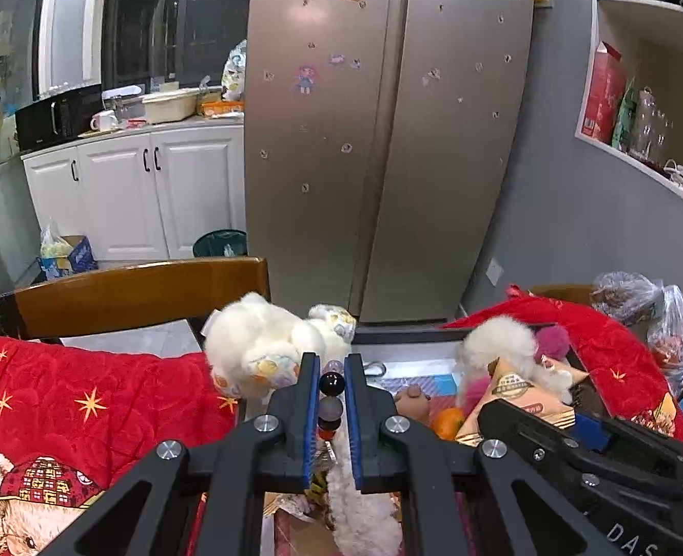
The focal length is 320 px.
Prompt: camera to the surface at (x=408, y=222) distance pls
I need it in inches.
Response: Around 42.1 in

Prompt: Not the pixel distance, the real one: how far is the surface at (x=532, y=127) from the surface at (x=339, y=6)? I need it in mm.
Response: Around 746 mm

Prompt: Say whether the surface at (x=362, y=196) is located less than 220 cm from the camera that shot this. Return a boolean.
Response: True

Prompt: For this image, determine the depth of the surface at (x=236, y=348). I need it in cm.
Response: Around 16.0 cm

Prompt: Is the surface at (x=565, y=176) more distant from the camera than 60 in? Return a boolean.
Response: False

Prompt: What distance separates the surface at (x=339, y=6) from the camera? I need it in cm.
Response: Around 62.4 cm

